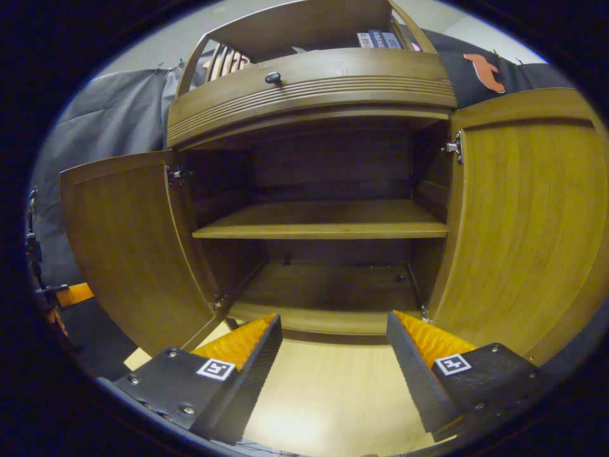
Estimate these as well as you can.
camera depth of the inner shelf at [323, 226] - 35 cm.
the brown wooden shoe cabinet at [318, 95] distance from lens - 22 cm.
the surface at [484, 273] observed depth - 16 cm.
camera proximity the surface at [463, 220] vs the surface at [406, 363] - The surface at [406, 363].
